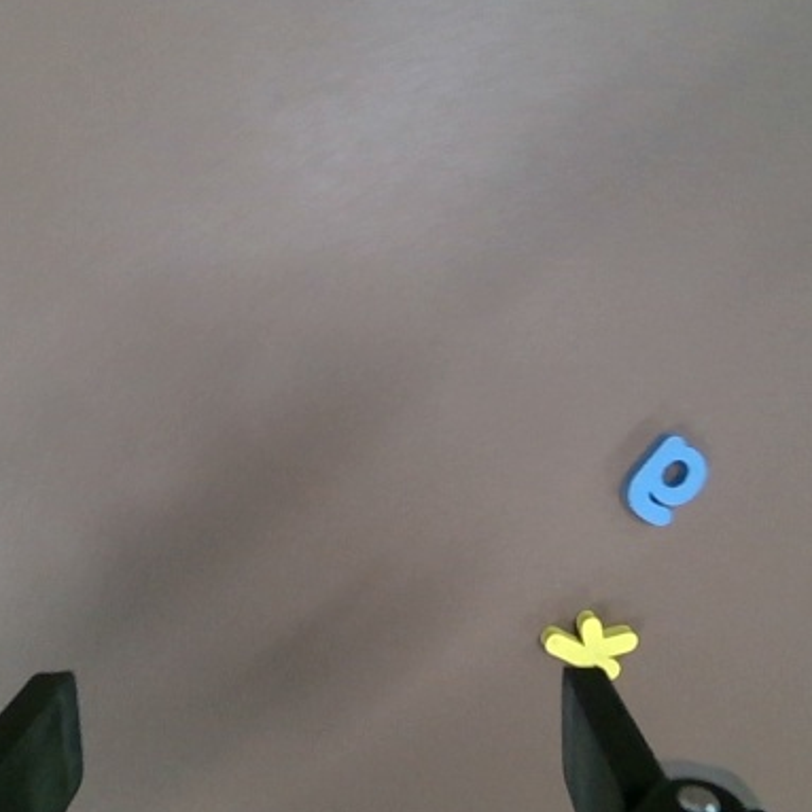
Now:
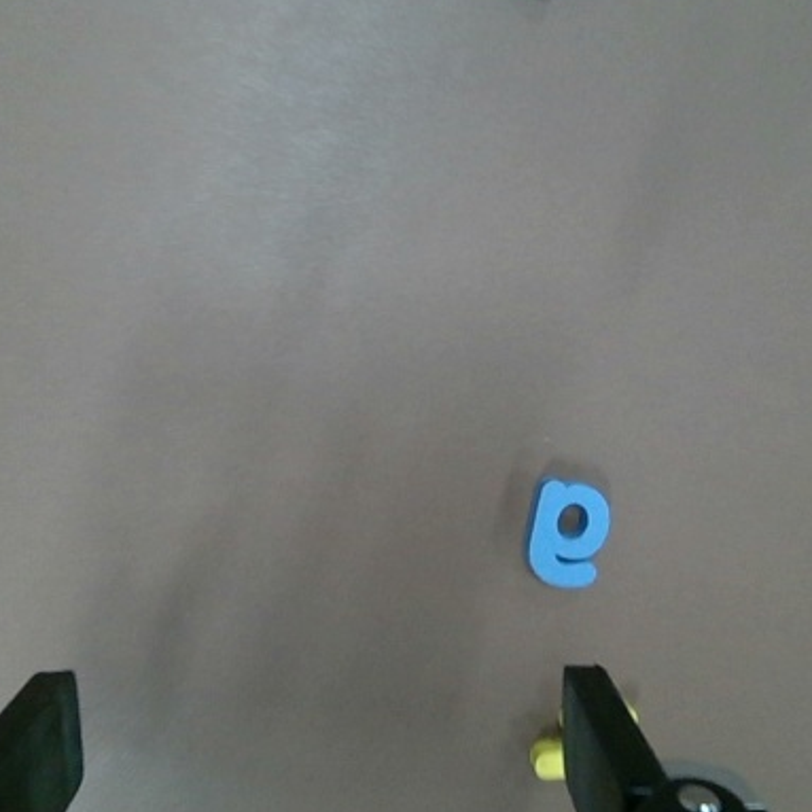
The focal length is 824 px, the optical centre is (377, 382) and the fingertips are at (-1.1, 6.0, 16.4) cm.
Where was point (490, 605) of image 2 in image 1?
[577, 513]
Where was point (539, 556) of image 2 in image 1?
[637, 488]
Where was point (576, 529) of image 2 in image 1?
[674, 480]
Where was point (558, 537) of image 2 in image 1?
[659, 480]
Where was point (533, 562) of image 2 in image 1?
[630, 491]
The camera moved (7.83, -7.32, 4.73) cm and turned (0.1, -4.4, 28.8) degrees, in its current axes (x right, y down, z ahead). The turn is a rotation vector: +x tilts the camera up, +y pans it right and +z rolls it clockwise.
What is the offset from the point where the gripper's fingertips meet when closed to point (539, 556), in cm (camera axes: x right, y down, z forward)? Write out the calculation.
In image 1: (637, 488)
Lens distortion: small
Without the rotation = (637, 488) rotated by (-0.1, 4.4, -28.8) degrees = (726, 334)
Disparity in y = 334 - 556 = -222 px
Pixels from centre = 334 - 382 = -48 px
Depth = (focal length · move down - pixels from centre · move ahead) / disparity = (824 · (-7.32) - (-48) · 4.73) / (-222) = (-6031.68 - (-227.04)) / (-222) = -5804.64 / (-222) = 26.1 cm
Right of the camera = (x - centre x) · depth / focal length = (539 - 377) · 26.1 / 824 = 5.1 cm
Down from the camera = (y - centre y) · depth / focal length = (556 - 382) · 26.1 / 824 = 5.5 cm
Offset = (right, down, depth) - fingertips = (5.1, 5.5, 26.1) - (-1.1, 6.0, 16.4) = (6.2, -0.5, 9.7) cm
Between the fingers? no
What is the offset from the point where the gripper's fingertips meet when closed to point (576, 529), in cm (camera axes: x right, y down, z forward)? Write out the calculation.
In image 1: (674, 480)
Lens distortion: small
Without the rotation = (674, 480) rotated by (-0.1, 4.4, -28.8) degrees = (757, 308)
Disparity in y = 308 - 529 = -221 px
Pixels from centre = 308 - 382 = -74 px
Depth = (focal length · move down - pixels from centre · move ahead) / disparity = (824 · (-7.32) - (-74) · 4.73) / (-221) = (-6031.68 - (-350.02)) / (-221) = -5681.66 / (-221) = 25.7 cm
Right of the camera = (x - centre x) · depth / focal length = (576 - 377) · 25.7 / 824 = 6.2 cm
Down from the camera = (y - centre y) · depth / focal length = (529 - 382) · 25.7 / 824 = 4.6 cm
Offset = (right, down, depth) - fingertips = (6.2, 4.6, 25.7) - (-1.1, 6.0, 16.4) = (7.3, -1.4, 9.3) cm
Between the fingers? no
